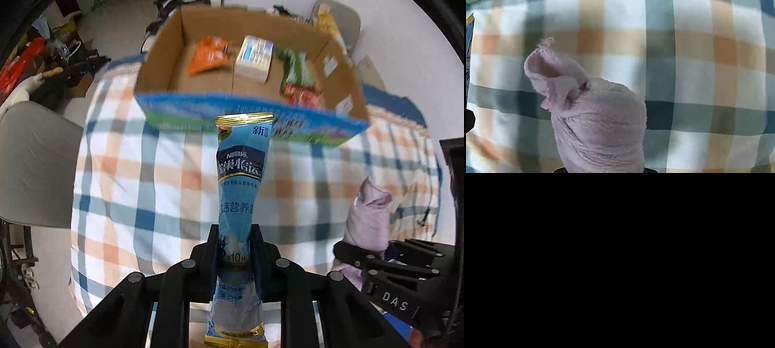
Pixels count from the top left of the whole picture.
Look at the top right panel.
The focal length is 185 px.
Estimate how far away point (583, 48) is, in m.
0.174
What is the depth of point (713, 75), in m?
0.152
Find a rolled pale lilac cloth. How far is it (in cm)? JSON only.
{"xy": [597, 125], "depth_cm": 7.1}
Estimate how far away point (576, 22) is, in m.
0.172
